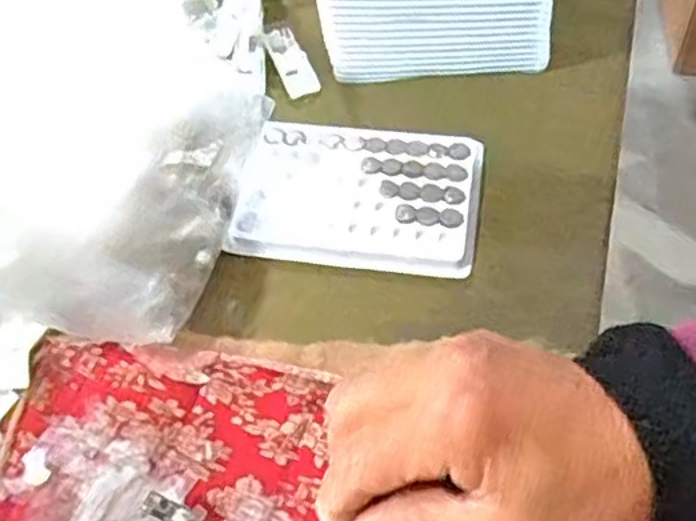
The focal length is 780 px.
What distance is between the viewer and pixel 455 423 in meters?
0.26

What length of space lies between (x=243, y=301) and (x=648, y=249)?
1058mm

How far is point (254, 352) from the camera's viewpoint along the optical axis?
1.181 ft

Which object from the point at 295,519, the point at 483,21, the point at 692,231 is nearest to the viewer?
the point at 295,519

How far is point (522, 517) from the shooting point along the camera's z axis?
0.852 feet

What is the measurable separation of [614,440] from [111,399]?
21.7cm

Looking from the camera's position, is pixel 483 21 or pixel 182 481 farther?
pixel 483 21

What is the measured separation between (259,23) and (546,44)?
0.18 meters

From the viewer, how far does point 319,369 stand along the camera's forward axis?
352 millimetres

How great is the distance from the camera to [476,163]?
429 mm

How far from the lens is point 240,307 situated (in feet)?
1.29

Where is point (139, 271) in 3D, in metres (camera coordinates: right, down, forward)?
(-0.098, 0.005, 0.367)

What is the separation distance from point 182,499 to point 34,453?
70 millimetres

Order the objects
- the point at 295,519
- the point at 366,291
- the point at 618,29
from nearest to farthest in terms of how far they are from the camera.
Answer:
the point at 295,519 < the point at 366,291 < the point at 618,29

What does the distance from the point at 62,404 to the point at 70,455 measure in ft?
0.09

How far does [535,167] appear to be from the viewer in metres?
0.44

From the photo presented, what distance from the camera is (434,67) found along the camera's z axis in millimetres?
474

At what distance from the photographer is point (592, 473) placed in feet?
0.85

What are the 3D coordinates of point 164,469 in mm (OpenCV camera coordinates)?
(-78, 89, 334)

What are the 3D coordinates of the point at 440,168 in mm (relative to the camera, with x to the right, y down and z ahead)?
(50, -50, 426)

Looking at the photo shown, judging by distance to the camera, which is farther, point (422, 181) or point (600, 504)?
point (422, 181)

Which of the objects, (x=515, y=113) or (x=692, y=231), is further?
(x=692, y=231)
